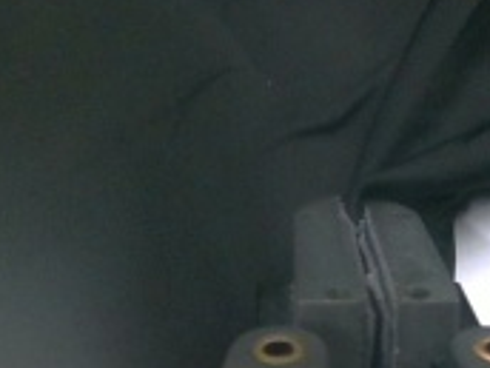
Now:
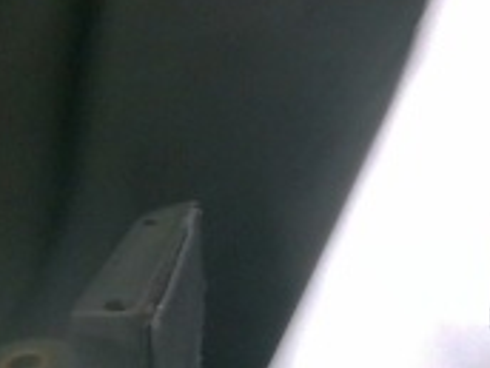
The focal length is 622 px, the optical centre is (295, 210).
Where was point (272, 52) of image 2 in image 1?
out of view
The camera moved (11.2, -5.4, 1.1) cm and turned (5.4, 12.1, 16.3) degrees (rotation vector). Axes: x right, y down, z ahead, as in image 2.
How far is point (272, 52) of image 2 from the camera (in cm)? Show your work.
In image 1: out of view, so can't triangulate
Depth ≈ 17.0 cm
